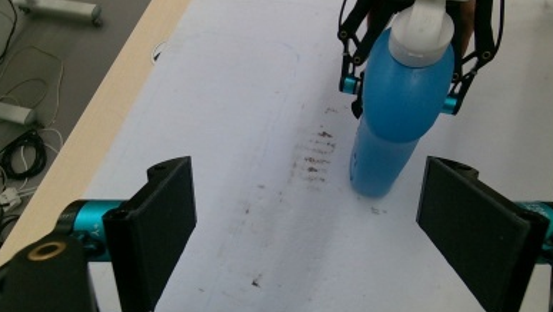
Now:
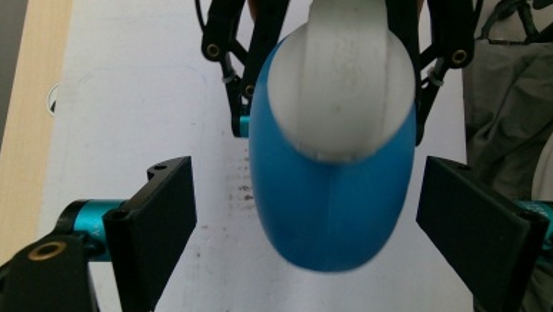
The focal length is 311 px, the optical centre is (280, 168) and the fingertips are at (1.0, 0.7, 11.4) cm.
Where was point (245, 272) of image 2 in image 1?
[289, 241]
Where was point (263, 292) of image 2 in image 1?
[303, 266]
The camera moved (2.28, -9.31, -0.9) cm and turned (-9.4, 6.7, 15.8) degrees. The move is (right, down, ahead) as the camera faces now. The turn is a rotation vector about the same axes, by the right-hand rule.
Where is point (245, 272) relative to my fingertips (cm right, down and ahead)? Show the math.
In image 1: (289, 241)
Lens distortion: small
Corrected for the turn = (289, 241) rotated by (9.4, -6.7, -15.8) degrees = (265, 189)
Parallax in y = 189 - 272 = -83 px
Pixels from centre = 189 - 168 = 21 px
Depth = (focal length · move down - pixels from centre · move ahead) / parallax = (311 · (-9.31) - 21 · (-0.9)) / (-83) = (-2895.41 - (-18.9)) / (-83) = -2876.51 / (-83) = 34.7 cm
Right of the camera = (x - centre x) · depth / focal length = (245 - 280) · 34.7 / 311 = -3.9 cm
Down from the camera = (y - centre y) · depth / focal length = (272 - 168) · 34.7 / 311 = 11.6 cm
From the fingertips = (right, down, depth) - fingertips = (-3.9, 11.6, 34.7) - (1.0, 0.7, 11.4) = (-4.9, 10.9, 23.3) cm
Between the fingers? no
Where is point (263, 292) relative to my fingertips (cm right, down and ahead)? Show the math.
In image 1: (303, 266)
Lens distortion: small
Corrected for the turn = (303, 266) rotated by (9.4, -6.7, -15.8) degrees = (285, 208)
Parallax in y = 208 - 292 = -84 px
Pixels from centre = 208 - 168 = 40 px
Depth = (focal length · move down - pixels from centre · move ahead) / parallax = (311 · (-9.31) - 40 · (-0.9)) / (-84) = (-2895.41 - (-36)) / (-84) = -2859.41 / (-84) = 34.0 cm
Right of the camera = (x - centre x) · depth / focal length = (263 - 280) · 34.0 / 311 = -1.9 cm
Down from the camera = (y - centre y) · depth / focal length = (292 - 168) · 34.0 / 311 = 13.6 cm
From the fingertips = (right, down, depth) - fingertips = (-1.9, 13.6, 34.0) - (1.0, 0.7, 11.4) = (-2.9, 12.9, 22.6) cm
Between the fingers? no
